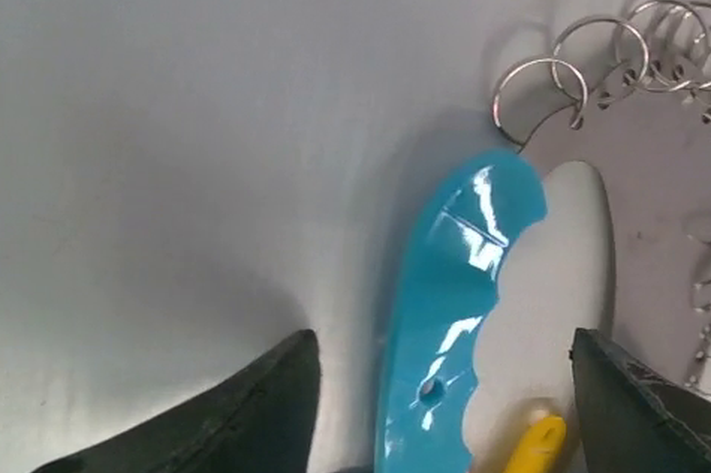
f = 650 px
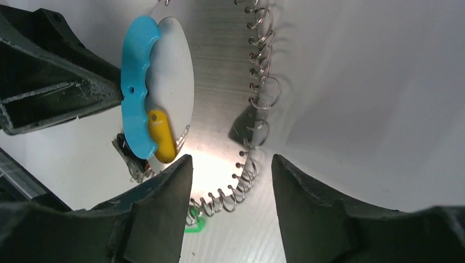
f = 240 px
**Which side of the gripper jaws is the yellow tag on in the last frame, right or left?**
left

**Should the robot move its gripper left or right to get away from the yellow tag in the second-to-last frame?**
left

